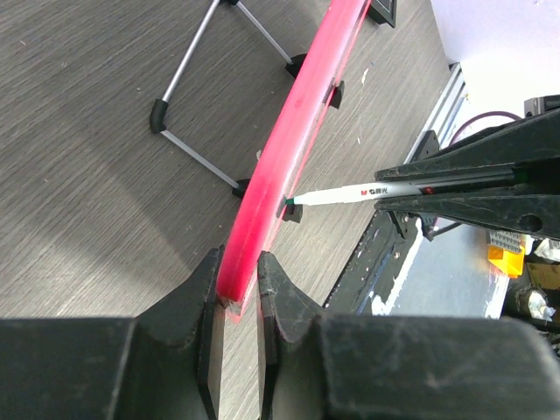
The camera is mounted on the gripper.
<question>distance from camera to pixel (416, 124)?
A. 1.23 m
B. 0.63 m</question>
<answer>B.</answer>
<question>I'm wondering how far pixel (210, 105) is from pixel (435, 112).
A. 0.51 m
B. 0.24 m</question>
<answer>A.</answer>
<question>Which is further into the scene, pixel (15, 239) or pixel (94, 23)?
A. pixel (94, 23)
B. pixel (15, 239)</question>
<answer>A.</answer>
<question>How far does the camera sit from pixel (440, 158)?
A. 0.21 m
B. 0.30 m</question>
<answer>A.</answer>
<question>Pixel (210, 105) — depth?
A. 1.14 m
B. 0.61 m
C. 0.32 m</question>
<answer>C.</answer>
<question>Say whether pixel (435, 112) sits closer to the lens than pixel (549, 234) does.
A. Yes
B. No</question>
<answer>B.</answer>
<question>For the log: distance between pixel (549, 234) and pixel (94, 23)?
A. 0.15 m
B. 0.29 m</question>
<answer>B.</answer>
